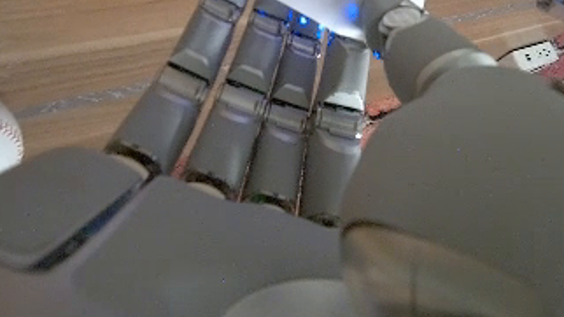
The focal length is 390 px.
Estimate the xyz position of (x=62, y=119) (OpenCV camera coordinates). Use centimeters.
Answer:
(-20.0, -3.5, 37.6)

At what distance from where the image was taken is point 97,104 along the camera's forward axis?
1.215 ft

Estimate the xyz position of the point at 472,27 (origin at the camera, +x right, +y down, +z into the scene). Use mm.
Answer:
(290, -184, 550)

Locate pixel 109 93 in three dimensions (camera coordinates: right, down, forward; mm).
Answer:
(-152, -55, 359)

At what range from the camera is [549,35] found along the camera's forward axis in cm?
81.1

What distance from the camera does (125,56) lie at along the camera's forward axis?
31.5 centimetres

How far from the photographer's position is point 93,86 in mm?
339

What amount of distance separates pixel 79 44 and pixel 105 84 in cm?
6.4

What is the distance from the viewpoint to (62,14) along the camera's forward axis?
0.811 feet

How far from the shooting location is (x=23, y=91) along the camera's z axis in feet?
1.022

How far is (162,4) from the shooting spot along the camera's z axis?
268 millimetres

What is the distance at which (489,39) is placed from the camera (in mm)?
653

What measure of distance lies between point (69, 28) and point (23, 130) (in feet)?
0.493

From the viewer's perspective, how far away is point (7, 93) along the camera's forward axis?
308mm
